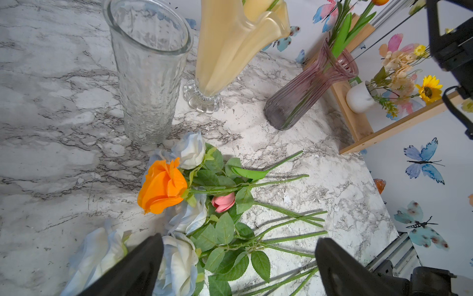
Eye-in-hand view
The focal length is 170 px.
How far forward must the end effector still travel before its fingertips draw level with the pink tulip bud (cm)? Leave out the unit.
Answer:
13.1
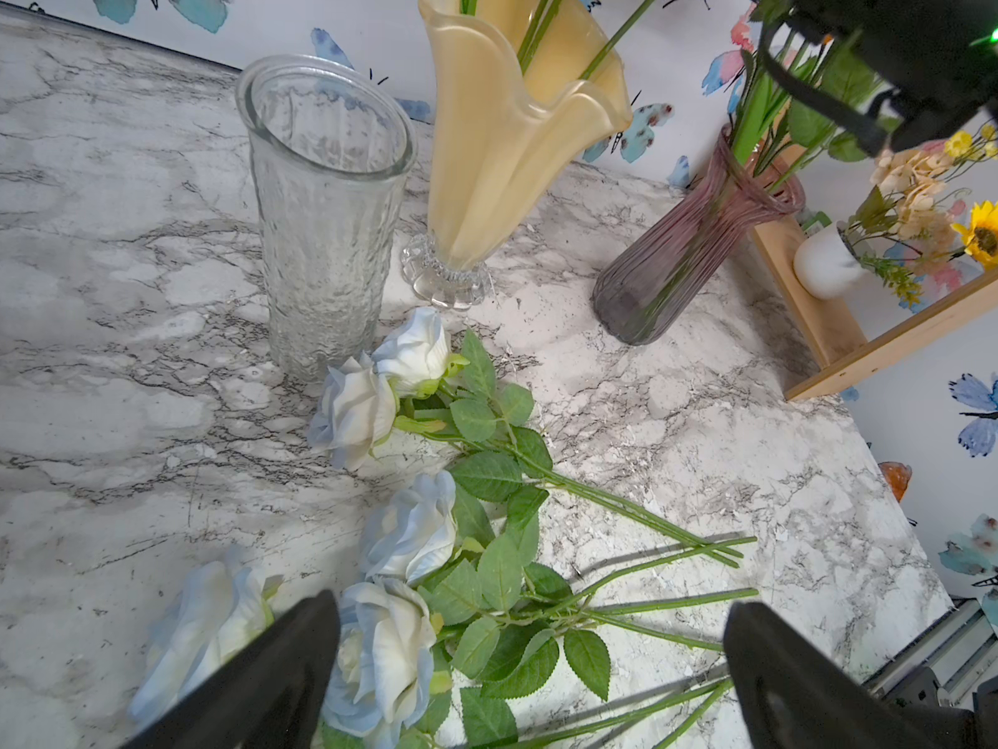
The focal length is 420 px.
How far forward must the end effector still travel before its fingertips draw level with the white-blue roses at column 408, row 528 (cm)? Leave out the unit.
Answer:
12.8
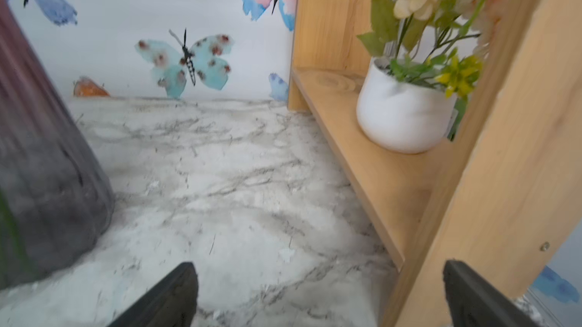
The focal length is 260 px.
How far forward must the end effector still travel before its fingertips draw level with the purple vase at column 26, row 163 (cm)? Leave out the unit.
Answer:
6.8
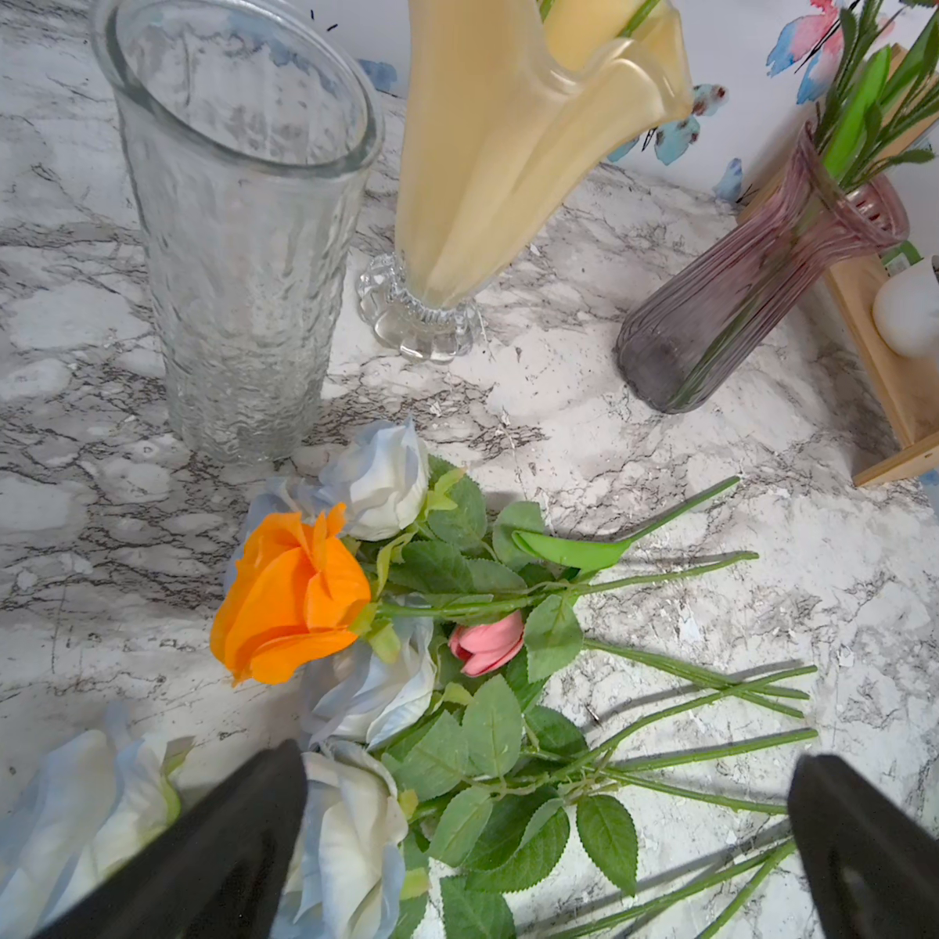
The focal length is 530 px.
How far forward must the end effector still travel before its fingertips draw level with the small pink tulip bud (cm)? Leave out the unit.
Answer:
13.2
